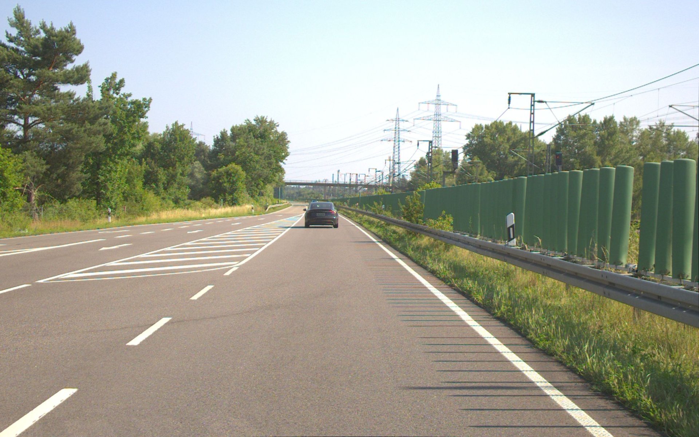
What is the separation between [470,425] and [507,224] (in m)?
17.1

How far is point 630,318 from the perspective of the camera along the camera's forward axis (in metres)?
14.4

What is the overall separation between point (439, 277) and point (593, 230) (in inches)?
310

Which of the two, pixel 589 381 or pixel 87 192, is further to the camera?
pixel 87 192

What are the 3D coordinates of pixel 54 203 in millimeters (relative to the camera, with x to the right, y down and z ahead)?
(-17222, -599, 73349)

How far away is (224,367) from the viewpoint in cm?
1135

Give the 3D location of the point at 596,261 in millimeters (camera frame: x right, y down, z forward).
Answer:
(3251, 611, 16251)

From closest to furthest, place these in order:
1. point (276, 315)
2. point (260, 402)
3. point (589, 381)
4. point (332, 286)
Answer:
1. point (260, 402)
2. point (589, 381)
3. point (276, 315)
4. point (332, 286)

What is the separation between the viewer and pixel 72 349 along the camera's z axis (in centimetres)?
1264

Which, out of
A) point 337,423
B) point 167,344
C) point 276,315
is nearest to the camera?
point 337,423

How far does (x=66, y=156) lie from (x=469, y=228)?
1638 inches

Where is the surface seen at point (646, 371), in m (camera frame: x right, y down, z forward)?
(2.37, 1.24, 9.85)

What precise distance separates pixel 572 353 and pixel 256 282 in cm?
1123

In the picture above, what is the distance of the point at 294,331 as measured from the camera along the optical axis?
14.6 meters

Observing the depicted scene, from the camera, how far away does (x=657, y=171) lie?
13706 millimetres

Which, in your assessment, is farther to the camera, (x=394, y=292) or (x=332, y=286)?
(x=332, y=286)

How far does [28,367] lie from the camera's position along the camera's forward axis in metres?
11.3

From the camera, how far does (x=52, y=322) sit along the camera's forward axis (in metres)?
15.3

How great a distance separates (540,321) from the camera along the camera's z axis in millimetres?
14239

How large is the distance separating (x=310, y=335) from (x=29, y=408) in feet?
17.4

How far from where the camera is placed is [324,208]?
67.0 m

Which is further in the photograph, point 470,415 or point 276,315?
point 276,315

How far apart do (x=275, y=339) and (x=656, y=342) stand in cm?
408
